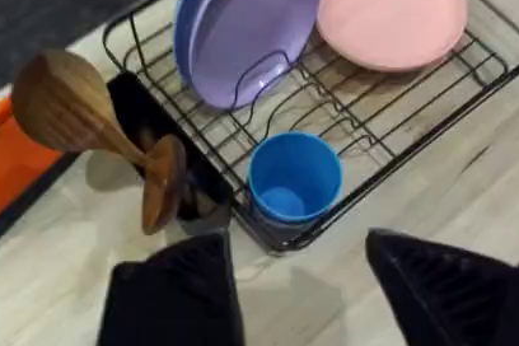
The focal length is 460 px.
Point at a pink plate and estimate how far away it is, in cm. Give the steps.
Location: (394, 18)
Opposite edges: (317, 26), (464, 26)
Size in pixels = 464 − 317 = 147 px
Physical size ≈ 16.8 cm
Distance = focal length × physical size / size in pixels = 460 × 16.8 / 147 = 52.6 cm
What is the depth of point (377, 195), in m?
0.521
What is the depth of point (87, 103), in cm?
35.8
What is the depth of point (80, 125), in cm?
36.0
